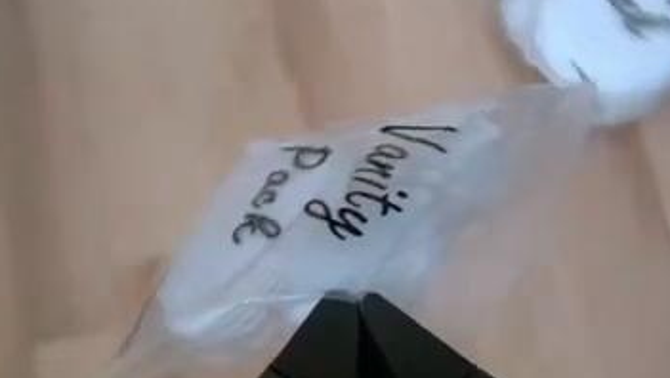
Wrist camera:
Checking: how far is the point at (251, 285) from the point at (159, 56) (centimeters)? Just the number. 18.3
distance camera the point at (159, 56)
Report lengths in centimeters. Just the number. 27.6
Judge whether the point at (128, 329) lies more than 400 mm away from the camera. nope
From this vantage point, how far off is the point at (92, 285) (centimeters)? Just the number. 25.7
